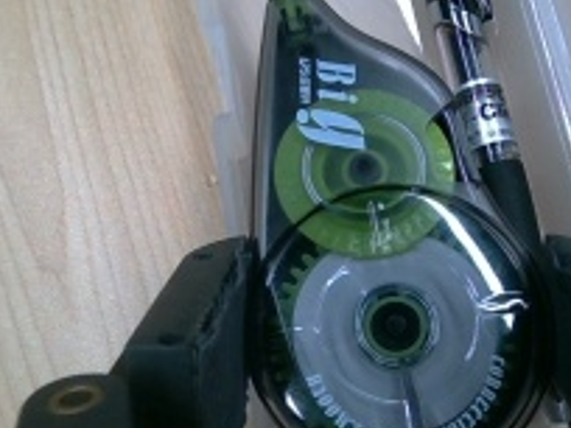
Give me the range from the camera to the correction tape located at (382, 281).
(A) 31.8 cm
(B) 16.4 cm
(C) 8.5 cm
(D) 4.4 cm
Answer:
(C) 8.5 cm
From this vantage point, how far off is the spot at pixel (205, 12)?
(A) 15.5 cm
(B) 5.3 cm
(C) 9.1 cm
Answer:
(A) 15.5 cm
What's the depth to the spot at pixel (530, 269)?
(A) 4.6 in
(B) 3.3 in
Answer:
(B) 3.3 in
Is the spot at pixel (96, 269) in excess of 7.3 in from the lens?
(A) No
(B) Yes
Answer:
(A) No
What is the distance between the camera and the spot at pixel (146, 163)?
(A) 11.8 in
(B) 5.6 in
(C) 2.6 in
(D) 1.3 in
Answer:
(B) 5.6 in
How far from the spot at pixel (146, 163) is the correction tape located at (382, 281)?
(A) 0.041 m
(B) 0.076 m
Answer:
(B) 0.076 m
